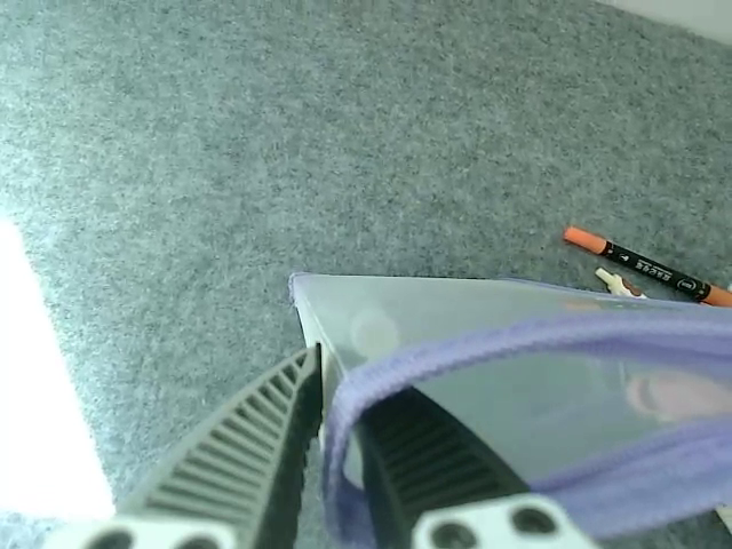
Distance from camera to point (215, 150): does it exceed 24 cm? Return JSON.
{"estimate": true}
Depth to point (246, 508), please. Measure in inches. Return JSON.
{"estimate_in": 3.3}
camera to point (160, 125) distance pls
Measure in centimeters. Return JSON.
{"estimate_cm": 31.4}
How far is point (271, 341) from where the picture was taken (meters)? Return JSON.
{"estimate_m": 0.287}
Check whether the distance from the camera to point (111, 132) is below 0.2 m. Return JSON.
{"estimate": false}
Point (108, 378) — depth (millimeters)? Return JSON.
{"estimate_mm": 266}
